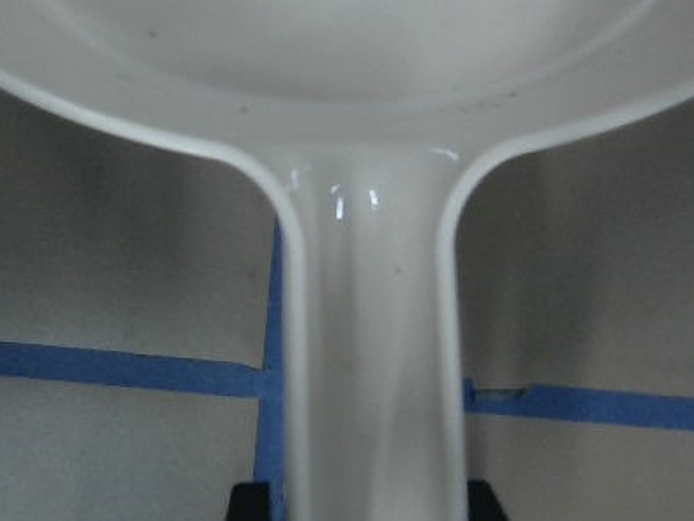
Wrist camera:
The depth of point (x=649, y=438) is 0.229 meters.
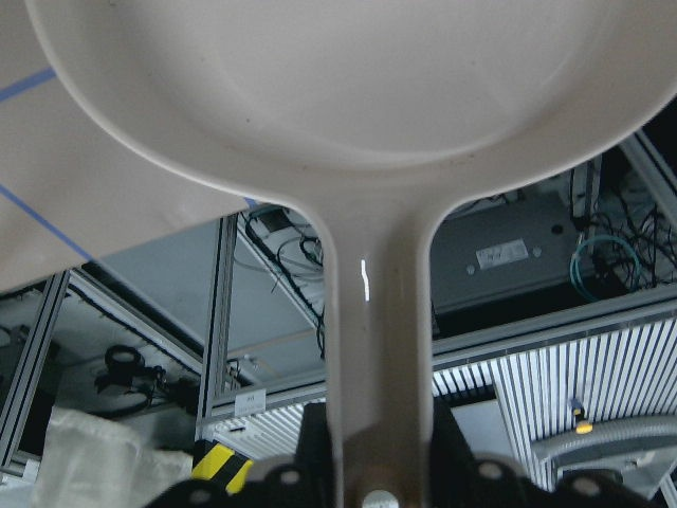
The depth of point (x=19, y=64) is 0.425 meters.
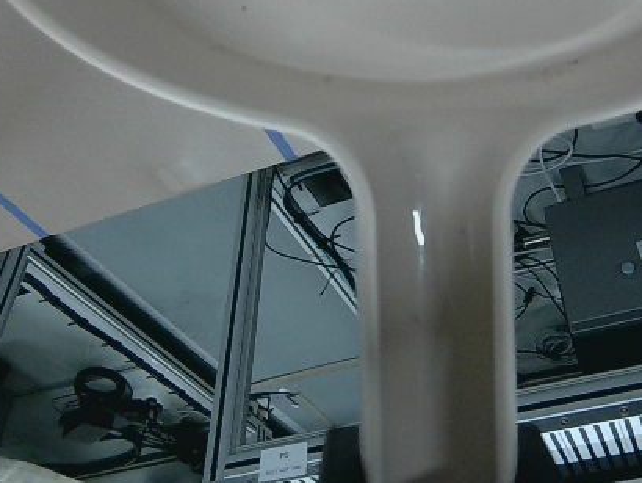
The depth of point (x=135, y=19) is 0.169 meters.
